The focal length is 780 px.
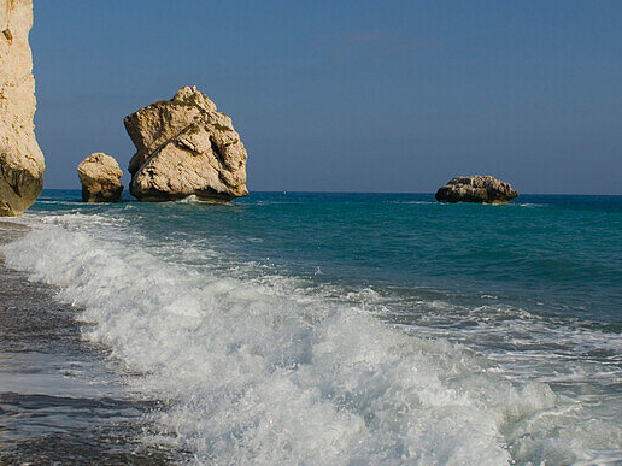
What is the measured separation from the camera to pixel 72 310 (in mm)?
9975

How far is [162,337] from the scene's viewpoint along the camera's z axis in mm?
7929

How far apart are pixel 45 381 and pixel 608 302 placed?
1019cm

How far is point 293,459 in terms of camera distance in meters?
4.35

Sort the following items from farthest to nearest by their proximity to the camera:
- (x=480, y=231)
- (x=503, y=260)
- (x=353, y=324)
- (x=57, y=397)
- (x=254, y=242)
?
(x=480, y=231), (x=254, y=242), (x=503, y=260), (x=353, y=324), (x=57, y=397)

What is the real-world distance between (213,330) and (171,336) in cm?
45

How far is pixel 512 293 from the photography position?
14657 mm

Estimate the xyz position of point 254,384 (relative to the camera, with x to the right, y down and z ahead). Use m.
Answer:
(-0.43, 1.15, 5.85)

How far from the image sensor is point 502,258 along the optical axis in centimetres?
2218

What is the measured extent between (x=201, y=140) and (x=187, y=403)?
68.1 metres

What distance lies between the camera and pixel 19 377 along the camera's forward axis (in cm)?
617

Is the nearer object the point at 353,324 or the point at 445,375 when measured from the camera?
the point at 445,375

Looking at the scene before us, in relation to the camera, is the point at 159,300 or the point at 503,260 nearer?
the point at 159,300

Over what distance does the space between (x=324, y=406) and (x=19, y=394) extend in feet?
7.59

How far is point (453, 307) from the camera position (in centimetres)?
1235

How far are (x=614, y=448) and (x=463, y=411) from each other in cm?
91

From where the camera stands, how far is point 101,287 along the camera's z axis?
11383mm

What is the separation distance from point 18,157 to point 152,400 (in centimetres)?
3512

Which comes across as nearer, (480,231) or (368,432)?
(368,432)

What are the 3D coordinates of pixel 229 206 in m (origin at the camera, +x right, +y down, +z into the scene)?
(-7.85, -2.45, 74.88)

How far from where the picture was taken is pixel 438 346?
25.7ft

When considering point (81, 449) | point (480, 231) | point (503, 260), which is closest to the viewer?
point (81, 449)

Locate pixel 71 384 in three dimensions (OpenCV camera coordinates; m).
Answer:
(-1.93, 1.22, 6.09)
